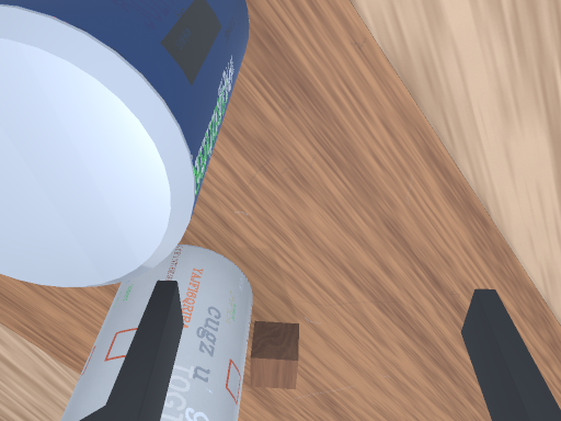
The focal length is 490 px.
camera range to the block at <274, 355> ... 28 centimeters
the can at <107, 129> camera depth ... 9 centimeters
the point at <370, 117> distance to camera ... 22 centimeters
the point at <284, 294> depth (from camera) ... 29 centimeters
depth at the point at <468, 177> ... 24 centimeters
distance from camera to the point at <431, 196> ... 24 centimeters
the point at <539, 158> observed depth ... 23 centimeters
